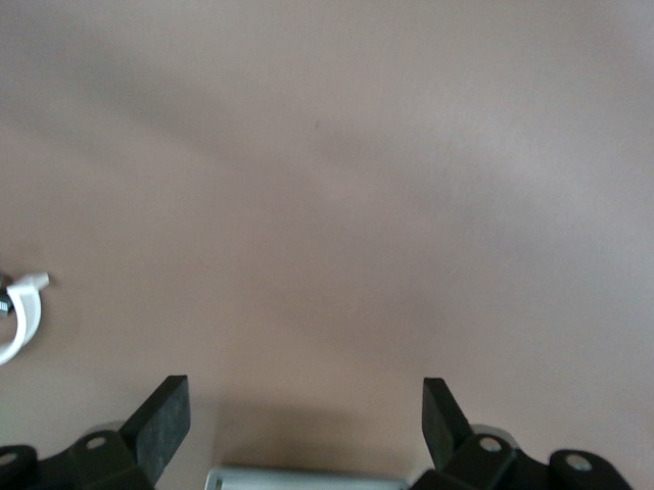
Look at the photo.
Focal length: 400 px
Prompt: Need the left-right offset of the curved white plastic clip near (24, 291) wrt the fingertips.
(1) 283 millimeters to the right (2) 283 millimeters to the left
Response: (2)

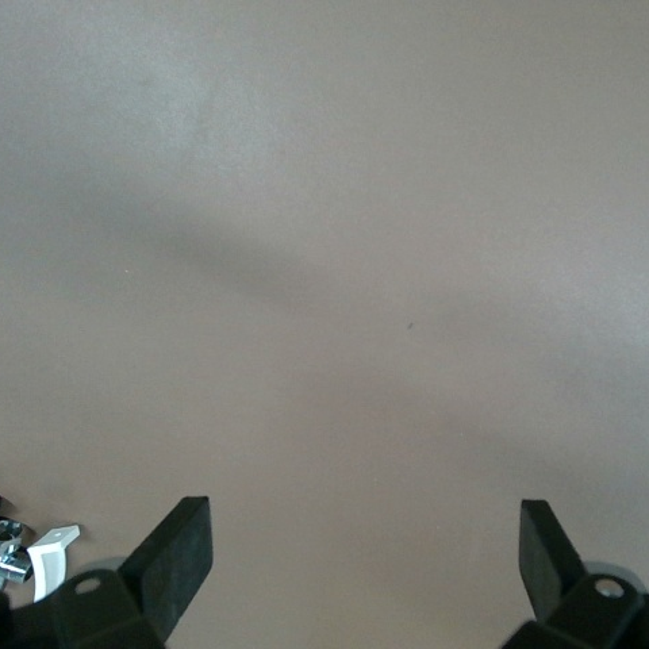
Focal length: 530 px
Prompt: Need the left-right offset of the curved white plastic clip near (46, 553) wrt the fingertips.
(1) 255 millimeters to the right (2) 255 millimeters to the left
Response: (2)

